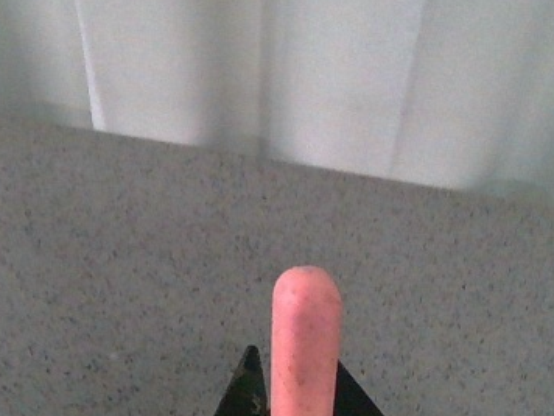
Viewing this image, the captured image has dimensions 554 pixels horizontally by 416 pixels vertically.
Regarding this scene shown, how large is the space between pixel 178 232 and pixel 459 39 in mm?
194

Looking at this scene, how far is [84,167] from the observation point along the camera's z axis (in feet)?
1.355

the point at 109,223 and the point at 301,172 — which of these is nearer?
the point at 109,223

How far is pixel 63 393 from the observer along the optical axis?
301mm

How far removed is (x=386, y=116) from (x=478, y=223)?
0.089 meters

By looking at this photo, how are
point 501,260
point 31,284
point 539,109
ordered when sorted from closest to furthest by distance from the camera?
1. point 31,284
2. point 501,260
3. point 539,109

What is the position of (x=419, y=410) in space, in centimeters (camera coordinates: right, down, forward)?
(7.0, 10.0, 31.1)

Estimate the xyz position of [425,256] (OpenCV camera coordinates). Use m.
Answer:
(0.087, 0.029, 0.377)

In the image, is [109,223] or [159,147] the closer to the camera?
[109,223]

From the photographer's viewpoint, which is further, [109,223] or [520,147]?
[520,147]

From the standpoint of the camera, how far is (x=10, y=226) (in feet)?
1.228

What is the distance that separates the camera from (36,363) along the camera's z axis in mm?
312

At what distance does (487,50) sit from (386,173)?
0.326 ft

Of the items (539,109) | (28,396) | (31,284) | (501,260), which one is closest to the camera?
(28,396)

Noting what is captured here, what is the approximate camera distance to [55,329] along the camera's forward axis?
327 millimetres

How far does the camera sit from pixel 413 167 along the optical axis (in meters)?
0.416

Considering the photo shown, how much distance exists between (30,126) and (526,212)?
0.344 m

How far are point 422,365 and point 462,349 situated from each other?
0.98 inches

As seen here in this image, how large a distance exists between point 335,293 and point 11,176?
1.235 feet

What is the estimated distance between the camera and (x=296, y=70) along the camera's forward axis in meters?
0.392

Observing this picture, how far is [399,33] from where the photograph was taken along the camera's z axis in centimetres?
34.0

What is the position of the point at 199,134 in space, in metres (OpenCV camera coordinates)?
(-0.055, -0.052, 0.440)

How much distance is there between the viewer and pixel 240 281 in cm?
35.6
